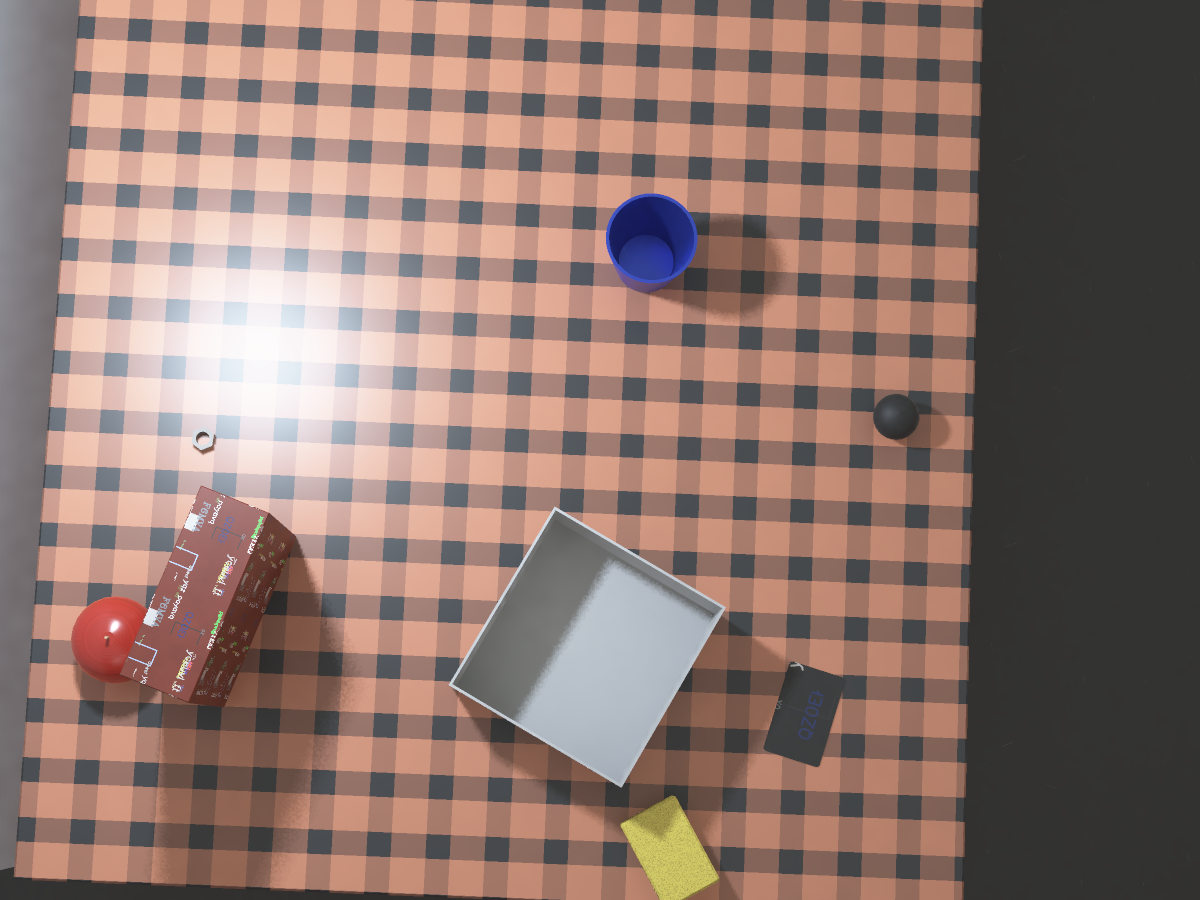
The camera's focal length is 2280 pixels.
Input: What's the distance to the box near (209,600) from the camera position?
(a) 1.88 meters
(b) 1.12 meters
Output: a
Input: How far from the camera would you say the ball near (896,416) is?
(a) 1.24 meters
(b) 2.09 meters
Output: b
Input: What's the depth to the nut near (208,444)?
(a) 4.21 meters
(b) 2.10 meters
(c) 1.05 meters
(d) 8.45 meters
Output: b
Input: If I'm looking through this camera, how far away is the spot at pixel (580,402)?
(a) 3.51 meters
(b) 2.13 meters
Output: b
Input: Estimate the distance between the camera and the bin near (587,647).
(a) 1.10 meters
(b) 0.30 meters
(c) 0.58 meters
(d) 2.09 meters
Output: d
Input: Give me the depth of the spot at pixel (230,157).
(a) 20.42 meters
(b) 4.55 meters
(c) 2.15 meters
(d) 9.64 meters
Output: c
